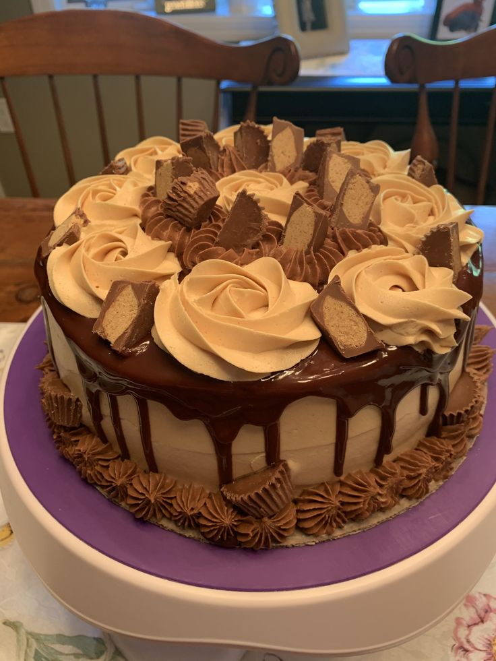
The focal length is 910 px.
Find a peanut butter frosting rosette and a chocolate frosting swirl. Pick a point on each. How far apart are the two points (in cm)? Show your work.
Peanut butter frosting rosette: pixel (236, 319), depth ≈ 41.6 cm
Chocolate frosting swirl: pixel (267, 529), depth ≈ 43.0 cm
Offset in the image plane ≈ 10.0 cm
Depth offset = 43.0 - 41.6 = 1.4 cm
Distance = √(offset in the image plane² + depth offset²) = √(10.0² + 1.4²) = 10.1 cm
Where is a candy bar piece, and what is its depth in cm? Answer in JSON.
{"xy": [342, 322], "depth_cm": 41.6}
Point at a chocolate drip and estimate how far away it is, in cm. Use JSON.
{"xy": [146, 433], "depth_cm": 43.6}
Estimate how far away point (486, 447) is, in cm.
48.4
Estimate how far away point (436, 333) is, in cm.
42.8
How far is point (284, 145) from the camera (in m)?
0.572
